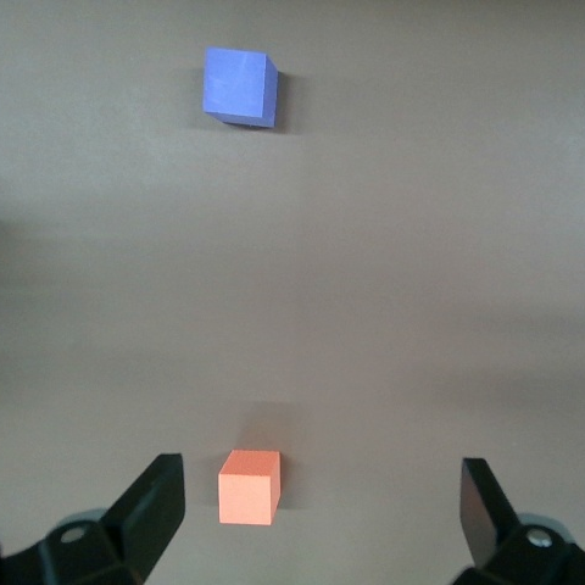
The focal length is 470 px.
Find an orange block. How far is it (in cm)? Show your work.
Pixel: (250, 475)
Opposite edges: (249, 451), (249, 523)
Span in pixels = 523 − 451 = 72 px
Real span ≈ 8.2 cm
Distance from the camera = focal length × real span ÷ span in pixels = 470 × 8.2 ÷ 72 = 53.5 cm
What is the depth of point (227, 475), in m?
0.55
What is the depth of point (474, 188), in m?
0.53
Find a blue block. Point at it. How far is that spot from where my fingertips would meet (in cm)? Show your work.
Where the fingertips would meet: at (326, 466), depth ≈ 16.4 cm
Blue block: at (239, 78), depth ≈ 45.8 cm
Ahead = object depth − fingertip depth = 45.8 − 16.4 = 29.4 cm
Right of the fingertips ≈ -10.5 cm
Down from the fingertips ≈ -27.1 cm
Straight-line distance = √(ahead² + right² + down²) = √(29.4² + (-10.5)² + (-27.1)²) = 41.3 cm
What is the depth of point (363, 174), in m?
0.53
